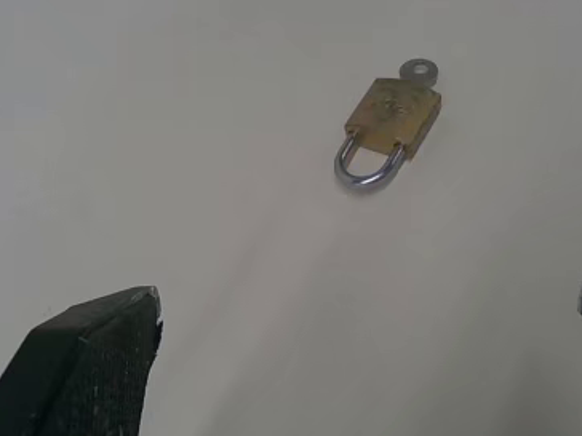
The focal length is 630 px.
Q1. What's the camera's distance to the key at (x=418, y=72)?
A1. 21.8 cm

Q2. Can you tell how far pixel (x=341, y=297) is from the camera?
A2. 17.6 cm

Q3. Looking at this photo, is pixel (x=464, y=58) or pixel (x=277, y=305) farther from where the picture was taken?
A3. Pixel (x=464, y=58)

